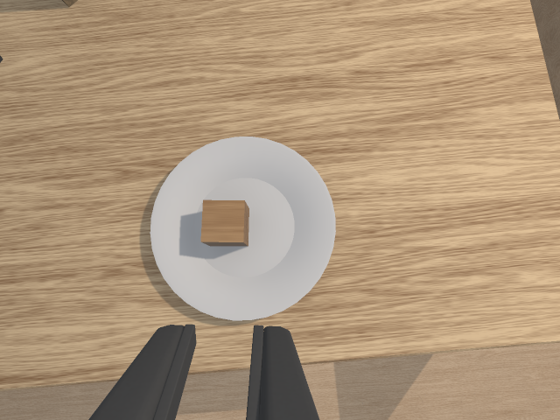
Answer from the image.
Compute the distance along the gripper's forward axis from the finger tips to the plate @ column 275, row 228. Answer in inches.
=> Approx. 9.5 in
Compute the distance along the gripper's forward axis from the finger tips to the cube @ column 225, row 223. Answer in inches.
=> Approx. 8.4 in
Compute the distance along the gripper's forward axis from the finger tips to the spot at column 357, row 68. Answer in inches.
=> Approx. 12.8 in
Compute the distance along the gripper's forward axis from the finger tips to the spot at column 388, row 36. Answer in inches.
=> Approx. 13.5 in
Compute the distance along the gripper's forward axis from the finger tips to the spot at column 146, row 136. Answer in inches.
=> Approx. 11.7 in
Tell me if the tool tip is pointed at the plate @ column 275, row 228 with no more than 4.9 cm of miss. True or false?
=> False
